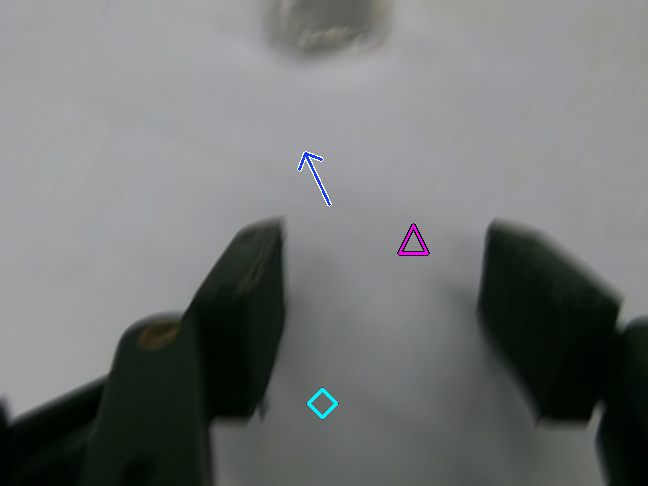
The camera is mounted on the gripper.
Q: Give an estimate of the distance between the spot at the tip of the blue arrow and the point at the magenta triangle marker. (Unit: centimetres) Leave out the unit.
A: 4.4
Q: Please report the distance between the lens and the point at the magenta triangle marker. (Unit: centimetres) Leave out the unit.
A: 11.8
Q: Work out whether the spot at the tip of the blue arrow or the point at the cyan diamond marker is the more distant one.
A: spot at the tip of the blue arrow
